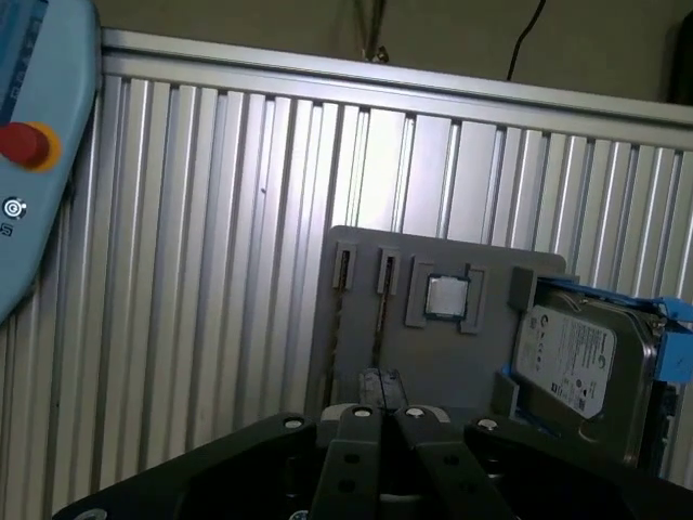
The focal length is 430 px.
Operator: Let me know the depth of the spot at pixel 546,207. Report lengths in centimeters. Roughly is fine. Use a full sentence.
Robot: The spot at pixel 546,207 sits 37 centimeters from the camera.
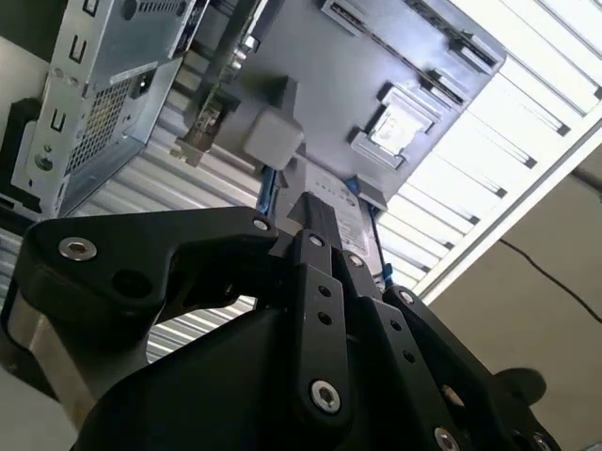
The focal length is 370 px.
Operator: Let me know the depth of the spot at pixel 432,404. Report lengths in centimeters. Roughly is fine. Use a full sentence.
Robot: The spot at pixel 432,404 sits 7 centimeters from the camera.
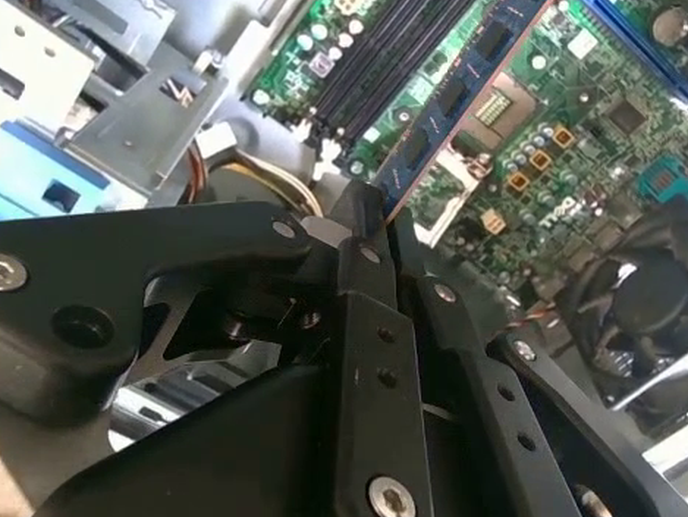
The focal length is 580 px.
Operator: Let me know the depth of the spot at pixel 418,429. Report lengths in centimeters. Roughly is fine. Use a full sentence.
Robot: The spot at pixel 418,429 sits 8 centimeters from the camera.
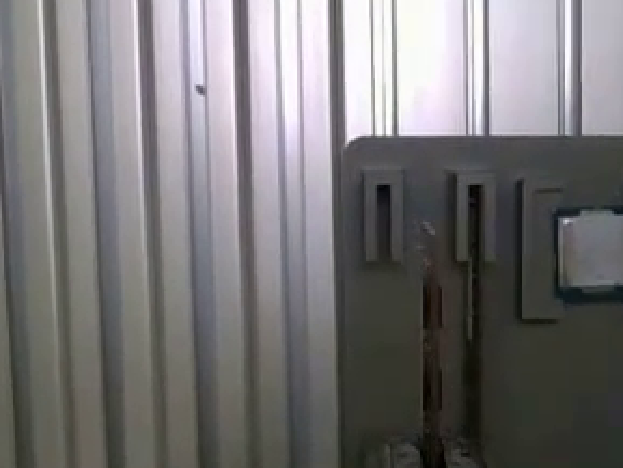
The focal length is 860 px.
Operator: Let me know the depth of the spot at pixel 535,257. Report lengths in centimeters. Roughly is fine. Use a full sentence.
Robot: The spot at pixel 535,257 sits 34 centimeters from the camera.
